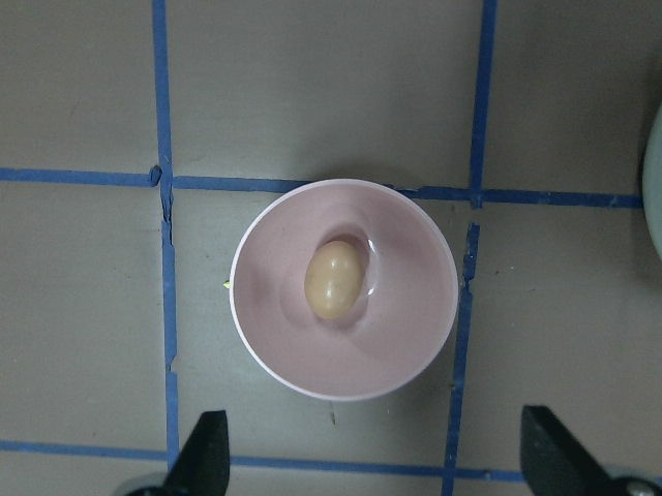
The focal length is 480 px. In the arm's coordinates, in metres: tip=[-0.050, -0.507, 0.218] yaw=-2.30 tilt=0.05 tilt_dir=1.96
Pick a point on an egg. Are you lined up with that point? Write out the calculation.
Egg: pixel (334, 273)
Spot straight below the gripper: (358, 288)
Gap right in the image ~ -0.017 m
Gap up in the image ~ 0.013 m
Image right, in the arm's axes = (cos(yaw), sin(yaw)) = (cos(-2.30), sin(-2.30)) = (-0.666, -0.746)
Image up, in the arm's axes = (-sin(yaw), cos(yaw)) = (0.746, -0.666)
Move = gap right * image right + gap up * image up = -0.017 * (-0.666, -0.746) + 0.013 * (0.746, -0.666) = (0.021, 0.004) m
Goal = tip + move = (-0.050, -0.507) + (0.021, 0.004) = (-0.029, -0.503) m
Distance to move = sqrt(0.021**2 + 0.004**2) = 0.021 m
Lined up (within 0.02 m)? 0.021 >= 0.02, so no
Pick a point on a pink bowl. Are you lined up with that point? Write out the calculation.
Pink bowl: pixel (359, 355)
Spot straight below the gripper: (358, 288)
Gap right in the image ~ -0.001 m
Gap up in the image ~ -0.049 m
Image right, in the arm's axes = (cos(yaw), sin(yaw)) = (cos(-2.30), sin(-2.30)) = (-0.666, -0.746)
Image up, in the arm's axes = (-sin(yaw), cos(yaw)) = (0.746, -0.666)
Move = gap right * image right + gap up * image up = -0.001 * (-0.666, -0.746) + (-0.049) * (0.746, -0.666) = (-0.036, 0.033) m
Goal = tip + move = (-0.050, -0.507) + (-0.036, 0.033) = (-0.086, -0.474) m
Distance to move = sqrt((-0.036)**2 + 0.033**2) = 0.049 m
Lined up (within 0.02 m)? 0.049 >= 0.02, so no
